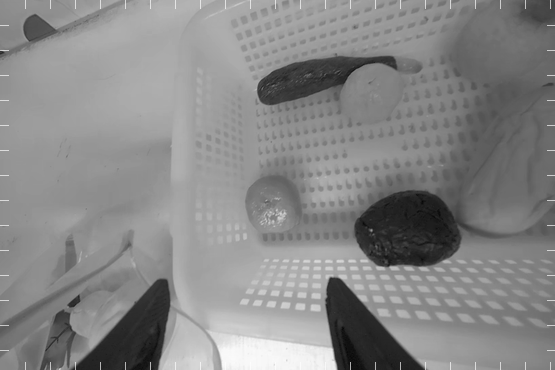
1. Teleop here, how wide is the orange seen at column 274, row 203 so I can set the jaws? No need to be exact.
It's about 54 mm across.
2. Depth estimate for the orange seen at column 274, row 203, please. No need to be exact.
About 221 mm.
